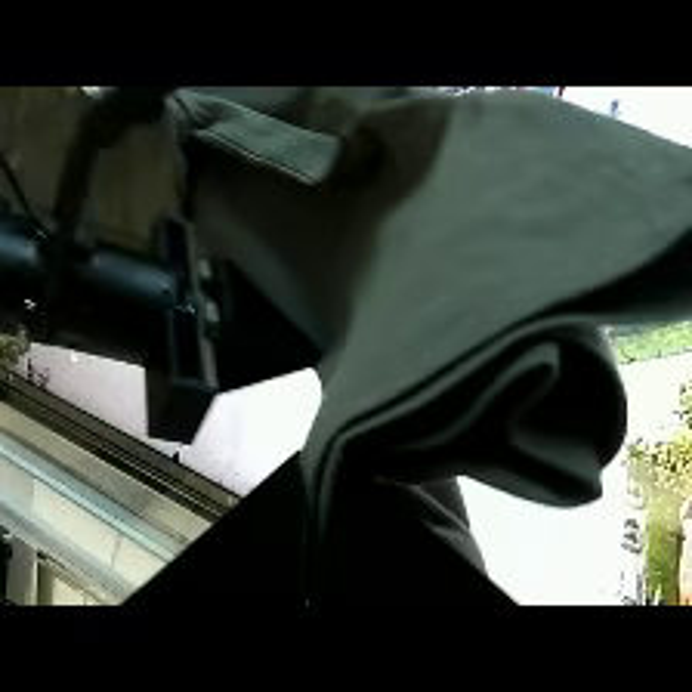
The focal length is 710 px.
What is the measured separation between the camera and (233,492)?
53.5 centimetres

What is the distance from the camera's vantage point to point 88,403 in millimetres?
635

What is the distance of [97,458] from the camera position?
2.052ft

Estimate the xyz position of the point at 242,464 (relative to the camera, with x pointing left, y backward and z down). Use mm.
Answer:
(43, -523, 60)

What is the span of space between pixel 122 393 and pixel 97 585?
18.8 cm

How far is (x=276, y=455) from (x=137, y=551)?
19.0 centimetres

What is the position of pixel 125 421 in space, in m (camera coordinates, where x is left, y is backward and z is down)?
(0.151, -0.608, 0.032)

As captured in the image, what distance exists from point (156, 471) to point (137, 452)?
0.027m

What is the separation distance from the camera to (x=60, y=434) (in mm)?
654

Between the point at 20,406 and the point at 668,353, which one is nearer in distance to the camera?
the point at 668,353

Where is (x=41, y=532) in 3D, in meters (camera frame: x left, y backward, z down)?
(0.252, -0.691, 0.145)

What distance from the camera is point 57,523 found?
67.4cm

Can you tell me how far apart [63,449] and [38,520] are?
0.091m

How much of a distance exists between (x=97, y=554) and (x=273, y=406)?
26.5 centimetres

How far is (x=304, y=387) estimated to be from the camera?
0.474 metres

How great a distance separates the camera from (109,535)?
2.066ft

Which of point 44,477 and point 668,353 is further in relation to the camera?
point 44,477

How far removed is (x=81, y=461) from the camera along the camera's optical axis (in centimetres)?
63.8

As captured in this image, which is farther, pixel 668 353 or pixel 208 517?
pixel 208 517

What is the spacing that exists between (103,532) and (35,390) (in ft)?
0.506

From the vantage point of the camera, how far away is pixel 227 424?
0.525m
